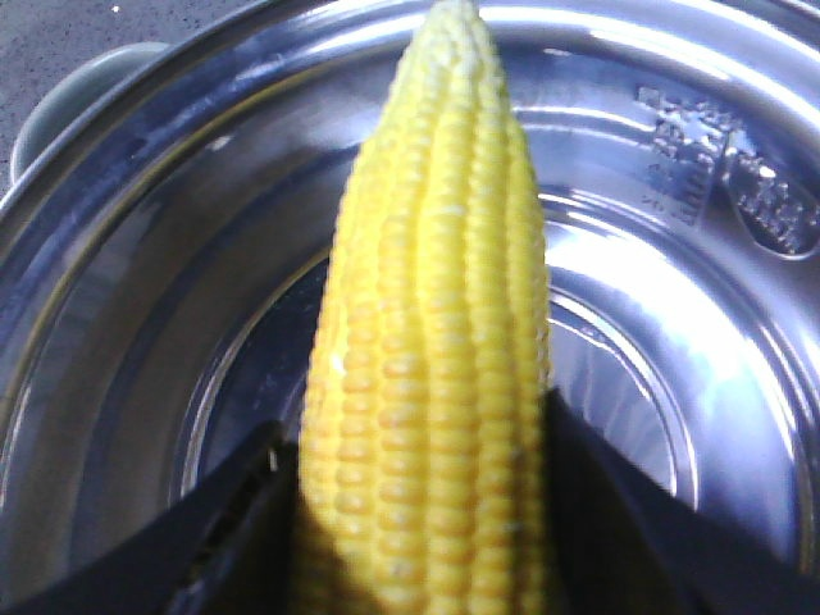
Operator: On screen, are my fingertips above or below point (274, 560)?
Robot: above
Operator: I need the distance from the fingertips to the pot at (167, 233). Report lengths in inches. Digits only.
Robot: 4.3
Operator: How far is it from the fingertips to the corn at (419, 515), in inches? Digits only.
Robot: 1.1
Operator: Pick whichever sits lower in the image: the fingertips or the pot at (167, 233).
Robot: the fingertips
